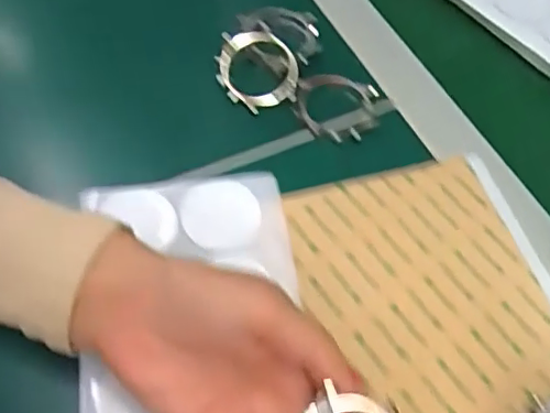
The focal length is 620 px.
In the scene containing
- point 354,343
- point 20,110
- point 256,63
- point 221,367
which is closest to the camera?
point 221,367

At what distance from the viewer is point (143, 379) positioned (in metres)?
0.265

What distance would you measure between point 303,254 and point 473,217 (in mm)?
106

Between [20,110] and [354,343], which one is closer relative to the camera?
[354,343]

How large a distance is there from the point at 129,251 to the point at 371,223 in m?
0.150

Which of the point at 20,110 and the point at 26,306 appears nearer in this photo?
the point at 26,306

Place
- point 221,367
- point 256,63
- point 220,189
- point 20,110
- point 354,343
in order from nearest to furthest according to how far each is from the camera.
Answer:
point 221,367
point 354,343
point 220,189
point 256,63
point 20,110

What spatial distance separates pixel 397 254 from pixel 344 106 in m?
0.109

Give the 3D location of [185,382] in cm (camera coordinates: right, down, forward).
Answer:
(-3.7, 7.1, 26.5)

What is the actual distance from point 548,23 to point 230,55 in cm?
23.8

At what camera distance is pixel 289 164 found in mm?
386

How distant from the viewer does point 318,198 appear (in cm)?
37.0

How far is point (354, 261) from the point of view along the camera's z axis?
0.350 metres

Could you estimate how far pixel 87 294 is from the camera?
0.894 ft

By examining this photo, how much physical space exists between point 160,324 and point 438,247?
0.174 meters

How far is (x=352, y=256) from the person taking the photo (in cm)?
35.0

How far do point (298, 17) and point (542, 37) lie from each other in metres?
0.181

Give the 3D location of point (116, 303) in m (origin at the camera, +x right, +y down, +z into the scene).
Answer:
(-0.067, 0.040, 0.268)

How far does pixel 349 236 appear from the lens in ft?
1.181

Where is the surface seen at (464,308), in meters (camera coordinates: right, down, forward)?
(0.102, 0.054, 0.346)

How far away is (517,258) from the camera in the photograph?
0.362 meters

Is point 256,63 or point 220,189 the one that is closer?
point 220,189

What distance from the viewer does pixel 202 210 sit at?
1.167 feet
